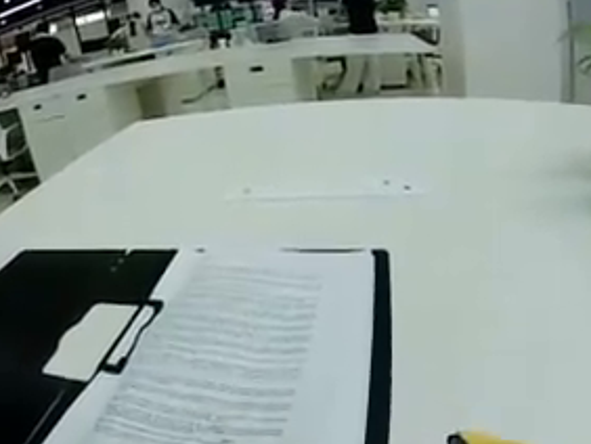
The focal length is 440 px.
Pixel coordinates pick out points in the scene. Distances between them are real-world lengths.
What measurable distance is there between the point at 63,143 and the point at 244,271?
262.0cm

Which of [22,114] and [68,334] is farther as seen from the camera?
[22,114]

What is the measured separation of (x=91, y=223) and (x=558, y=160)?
777 mm

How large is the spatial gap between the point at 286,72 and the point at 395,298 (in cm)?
214.5

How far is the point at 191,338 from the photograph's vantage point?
1.150ft

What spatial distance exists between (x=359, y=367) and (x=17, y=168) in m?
3.429

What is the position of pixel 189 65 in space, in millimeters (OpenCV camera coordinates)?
(-617, -979, 2579)

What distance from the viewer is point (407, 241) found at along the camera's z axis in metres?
0.480

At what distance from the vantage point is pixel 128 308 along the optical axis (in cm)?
40.4

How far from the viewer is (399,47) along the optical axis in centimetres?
243.1

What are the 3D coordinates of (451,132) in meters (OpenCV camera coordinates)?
(0.313, -0.173, 0.825)

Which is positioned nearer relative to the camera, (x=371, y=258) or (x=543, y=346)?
(x=543, y=346)

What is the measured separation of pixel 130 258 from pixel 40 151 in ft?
8.653

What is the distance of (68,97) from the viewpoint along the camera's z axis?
2473 mm

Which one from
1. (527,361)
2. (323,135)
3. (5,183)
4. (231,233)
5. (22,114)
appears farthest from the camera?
(5,183)

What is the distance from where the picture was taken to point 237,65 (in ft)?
7.826

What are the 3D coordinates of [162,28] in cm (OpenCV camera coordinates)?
(-169.5, -270.9, 550.2)

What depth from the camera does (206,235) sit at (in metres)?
0.534

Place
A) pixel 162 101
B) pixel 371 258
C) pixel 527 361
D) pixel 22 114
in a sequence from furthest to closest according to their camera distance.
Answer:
pixel 162 101, pixel 22 114, pixel 371 258, pixel 527 361

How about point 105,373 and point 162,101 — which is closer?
point 105,373

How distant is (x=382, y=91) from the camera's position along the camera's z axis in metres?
4.619

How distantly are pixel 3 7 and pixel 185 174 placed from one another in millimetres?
6075

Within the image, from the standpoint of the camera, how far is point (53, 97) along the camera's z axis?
98.02 inches
